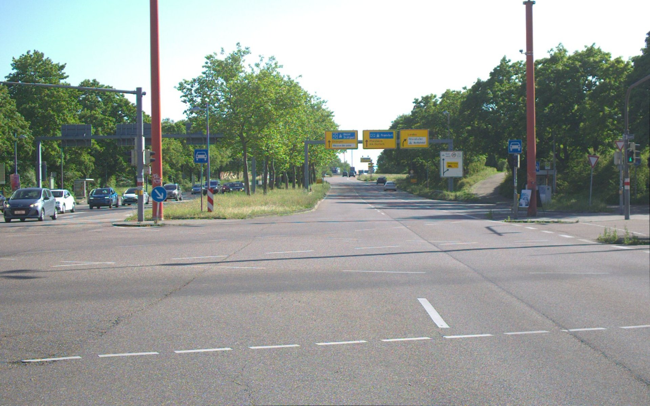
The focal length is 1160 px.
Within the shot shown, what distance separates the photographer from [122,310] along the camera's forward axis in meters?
14.0

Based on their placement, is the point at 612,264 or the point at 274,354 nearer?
the point at 274,354

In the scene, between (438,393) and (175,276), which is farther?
(175,276)

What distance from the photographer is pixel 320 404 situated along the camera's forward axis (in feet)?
27.2

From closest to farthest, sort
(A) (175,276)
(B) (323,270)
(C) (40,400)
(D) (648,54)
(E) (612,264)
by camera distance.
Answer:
1. (C) (40,400)
2. (A) (175,276)
3. (B) (323,270)
4. (E) (612,264)
5. (D) (648,54)

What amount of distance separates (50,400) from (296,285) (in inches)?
363

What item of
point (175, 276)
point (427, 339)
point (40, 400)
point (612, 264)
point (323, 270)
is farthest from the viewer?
point (612, 264)

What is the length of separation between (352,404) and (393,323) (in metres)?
4.78

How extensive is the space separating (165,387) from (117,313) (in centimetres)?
495

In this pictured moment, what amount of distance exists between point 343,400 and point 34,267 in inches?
529

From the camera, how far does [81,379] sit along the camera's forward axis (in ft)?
30.9

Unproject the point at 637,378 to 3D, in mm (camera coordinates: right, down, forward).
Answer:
(2558, 1451, 9430)

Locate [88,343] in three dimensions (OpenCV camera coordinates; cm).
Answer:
(-231, 142, 1145)

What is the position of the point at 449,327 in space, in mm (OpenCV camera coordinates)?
(1371, 1392, 12604)

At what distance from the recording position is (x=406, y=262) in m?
22.5

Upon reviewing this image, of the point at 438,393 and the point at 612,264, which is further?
the point at 612,264

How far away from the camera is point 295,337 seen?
11.9 metres

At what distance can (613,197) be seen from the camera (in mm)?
73072

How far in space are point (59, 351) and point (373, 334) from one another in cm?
326

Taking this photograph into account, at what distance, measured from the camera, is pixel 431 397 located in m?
8.61

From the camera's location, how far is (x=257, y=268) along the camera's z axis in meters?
20.6

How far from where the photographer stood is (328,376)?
9.54 metres

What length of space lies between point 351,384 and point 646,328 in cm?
475
